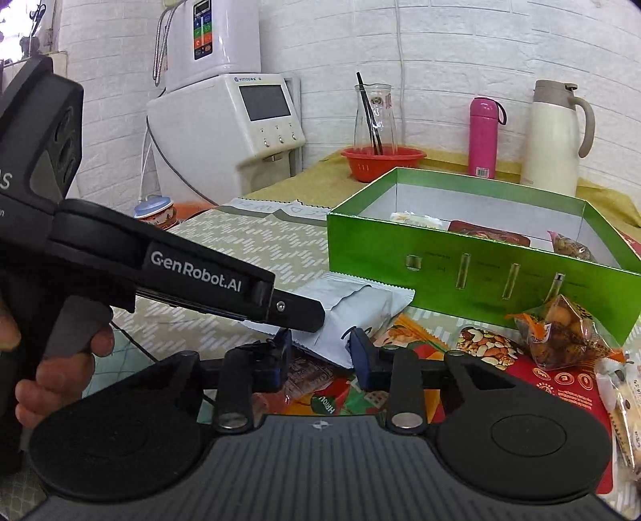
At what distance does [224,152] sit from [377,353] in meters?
0.678

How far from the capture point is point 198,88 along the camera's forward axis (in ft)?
2.004

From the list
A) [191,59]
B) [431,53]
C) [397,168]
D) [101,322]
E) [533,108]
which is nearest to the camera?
[101,322]

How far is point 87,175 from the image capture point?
2.284ft

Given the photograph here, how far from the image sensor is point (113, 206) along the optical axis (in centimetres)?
80.9

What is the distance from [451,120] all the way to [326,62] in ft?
1.170

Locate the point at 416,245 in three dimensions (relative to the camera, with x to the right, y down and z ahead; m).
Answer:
(0.067, -0.011, 0.206)

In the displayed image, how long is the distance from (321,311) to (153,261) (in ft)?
0.309

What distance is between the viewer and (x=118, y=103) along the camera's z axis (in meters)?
0.710

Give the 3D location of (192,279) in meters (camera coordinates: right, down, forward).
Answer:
(-0.038, 0.005, 0.081)

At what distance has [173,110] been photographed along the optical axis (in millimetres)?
684

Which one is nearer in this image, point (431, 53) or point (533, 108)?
point (533, 108)

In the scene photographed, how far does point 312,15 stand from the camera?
0.609 meters

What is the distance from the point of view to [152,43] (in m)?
0.715

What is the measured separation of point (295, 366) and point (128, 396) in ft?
0.381

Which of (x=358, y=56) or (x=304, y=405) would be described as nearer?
(x=304, y=405)

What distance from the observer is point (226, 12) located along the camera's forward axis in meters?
0.514

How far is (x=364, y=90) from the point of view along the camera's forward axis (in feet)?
1.726

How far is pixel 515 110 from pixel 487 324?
22.30 inches

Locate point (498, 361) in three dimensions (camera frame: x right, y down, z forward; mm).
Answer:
(109, 62, 154)

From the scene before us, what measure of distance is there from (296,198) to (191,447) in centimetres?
49.2

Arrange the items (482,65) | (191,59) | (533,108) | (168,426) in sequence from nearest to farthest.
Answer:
(168,426), (533,108), (482,65), (191,59)

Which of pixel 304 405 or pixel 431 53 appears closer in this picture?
pixel 304 405
